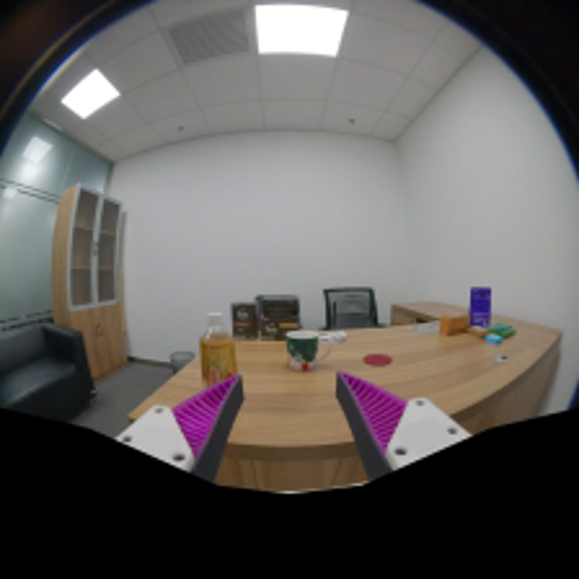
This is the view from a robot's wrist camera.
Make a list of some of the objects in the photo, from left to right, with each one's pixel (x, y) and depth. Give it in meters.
trash can: [179, 360], 1.767 m
plastic drink bottle: [215, 345], 0.375 m
black box: [244, 314], 0.875 m
black box: [277, 314], 0.862 m
green mug: [301, 345], 0.562 m
black office chair: [355, 306], 1.633 m
red round coaster: [376, 360], 0.600 m
orange box: [448, 324], 0.749 m

